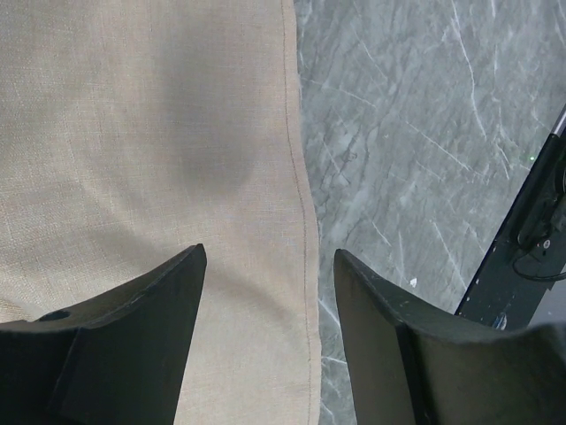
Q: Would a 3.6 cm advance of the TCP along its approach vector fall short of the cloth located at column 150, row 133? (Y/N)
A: Y
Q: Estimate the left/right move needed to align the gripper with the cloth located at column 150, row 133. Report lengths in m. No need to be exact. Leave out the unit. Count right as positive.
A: -0.07
